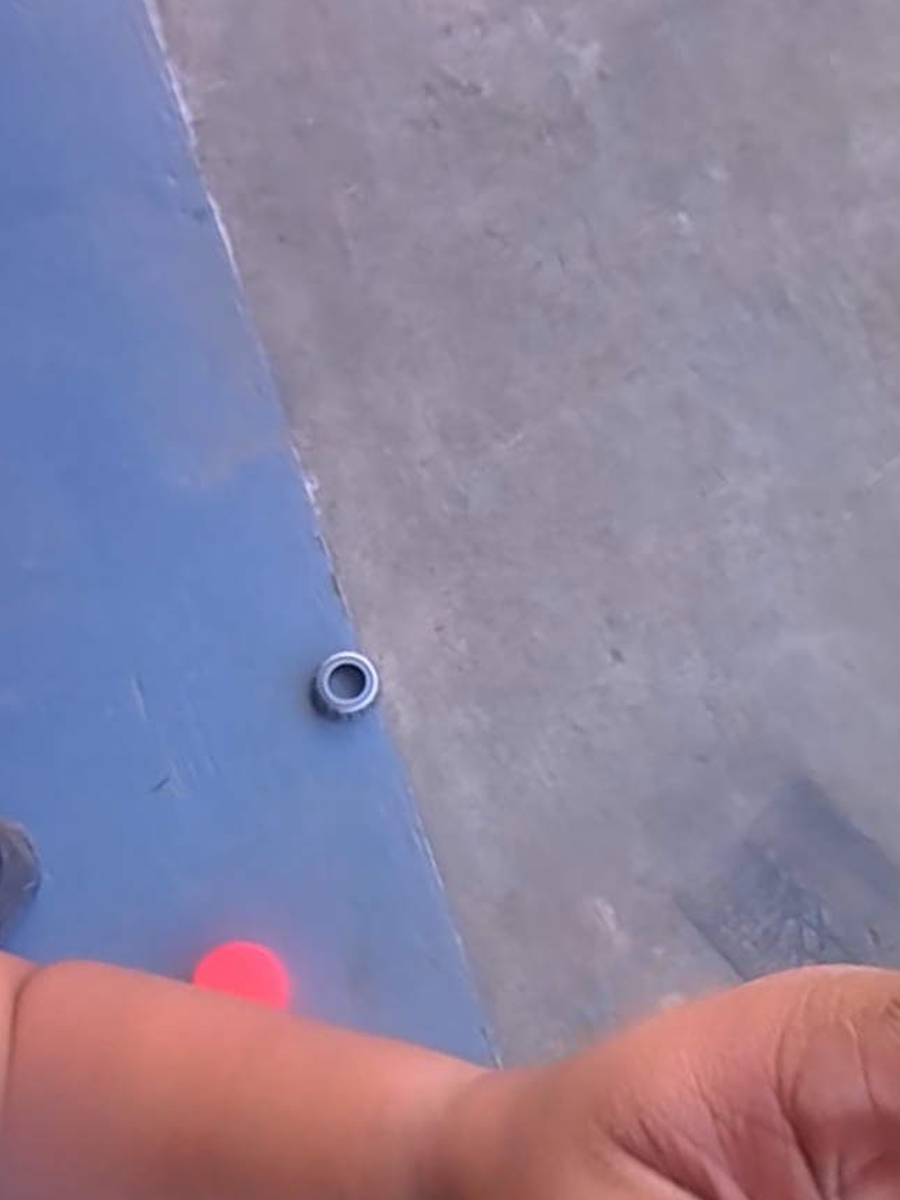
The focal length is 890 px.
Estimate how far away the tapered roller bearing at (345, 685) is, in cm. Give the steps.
Opposite edges: (310, 685), (380, 685)
Real span ≈ 5.5 cm
Apparent span = 380 - 310 = 70 px
Depth = focal length × real span / apparent span = 890 × 5.5 / 70 = 69.9 cm
